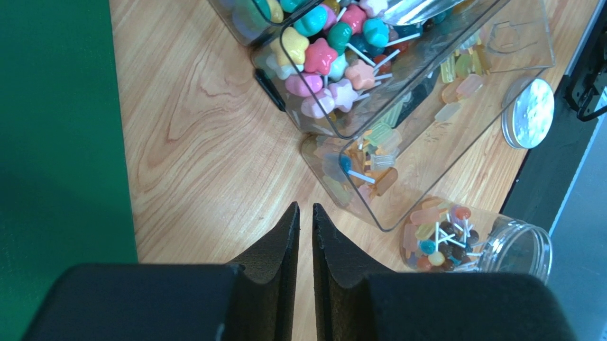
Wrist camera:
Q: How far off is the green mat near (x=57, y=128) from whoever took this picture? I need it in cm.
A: Approx. 17.5cm
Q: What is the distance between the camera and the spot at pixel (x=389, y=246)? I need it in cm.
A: Approx. 31.4cm
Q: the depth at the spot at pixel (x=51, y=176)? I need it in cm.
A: Approx. 17.7cm
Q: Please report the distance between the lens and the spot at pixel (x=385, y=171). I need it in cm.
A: Approx. 28.1cm
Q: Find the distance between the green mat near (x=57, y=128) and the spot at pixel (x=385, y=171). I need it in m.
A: Approx. 0.241m
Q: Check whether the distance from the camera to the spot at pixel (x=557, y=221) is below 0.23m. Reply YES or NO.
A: NO
